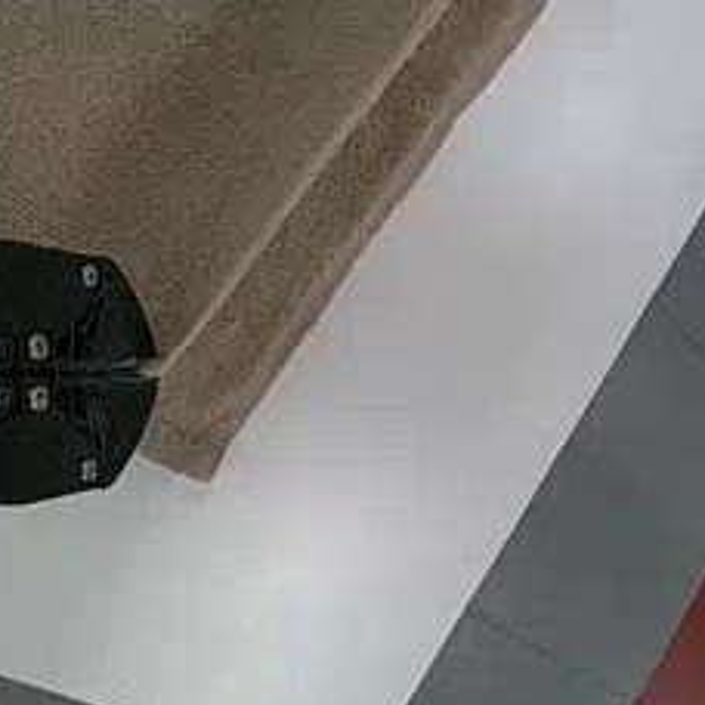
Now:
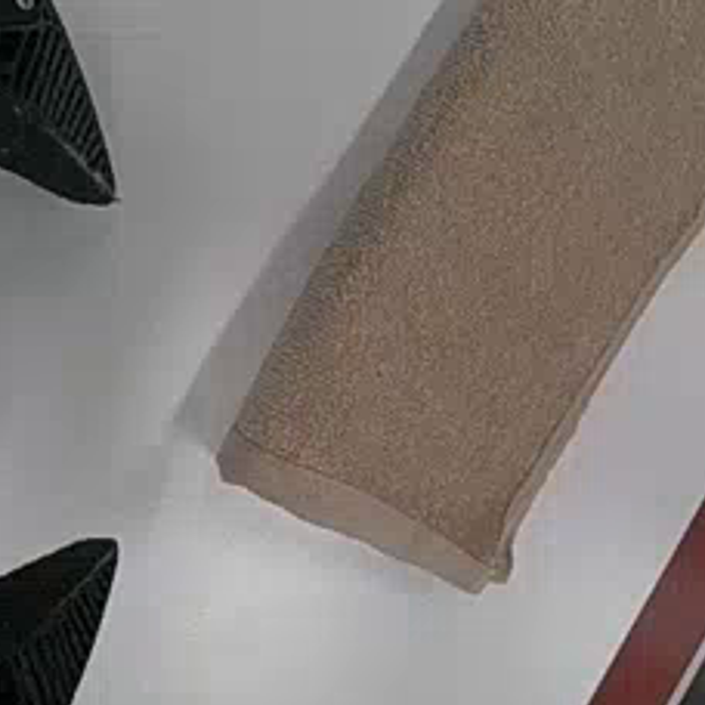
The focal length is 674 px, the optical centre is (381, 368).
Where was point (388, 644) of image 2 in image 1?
[74, 526]
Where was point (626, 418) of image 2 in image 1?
[414, 319]
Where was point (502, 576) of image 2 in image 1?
[213, 455]
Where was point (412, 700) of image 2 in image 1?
[120, 616]
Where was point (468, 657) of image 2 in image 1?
[204, 577]
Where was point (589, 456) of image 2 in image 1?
[363, 353]
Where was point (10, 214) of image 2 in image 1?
out of view
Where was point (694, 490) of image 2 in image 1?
[537, 439]
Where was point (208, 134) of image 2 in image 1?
out of view
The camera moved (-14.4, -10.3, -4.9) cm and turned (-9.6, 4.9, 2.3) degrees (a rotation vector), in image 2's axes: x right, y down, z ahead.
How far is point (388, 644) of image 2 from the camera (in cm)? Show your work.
In image 1: (74, 526)
Lens distortion: small
Without the rotation = (74, 526) rotated by (9.6, -4.9, -2.3) degrees = (15, 428)
Shift in x = 15 - 388 = -373 px
Pixels from centre = 15 - 381 = -366 px
Depth = (focal length * move right - pixels from centre * move ahead) / shift = (674 * (-14.4) - (-366) * (-4.9)) / (-373) = (-9705.6 - 1793.4) / (-373) = -11499 / (-373) = 30.8 cm
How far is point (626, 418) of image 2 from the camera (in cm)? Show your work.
In image 1: (414, 319)
Lens distortion: small
Without the rotation = (414, 319) rotated by (9.6, -4.9, -2.3) degrees = (352, 203)
Shift in x = 352 - 626 = -274 px
Pixels from centre = 352 - 381 = -29 px
Depth = (focal length * move right - pixels from centre * move ahead) / shift = (674 * (-14.4) - (-29) * (-4.9)) / (-274) = (-9705.6 - 142.1) / (-274) = -9847.7 / (-274) = 35.9 cm
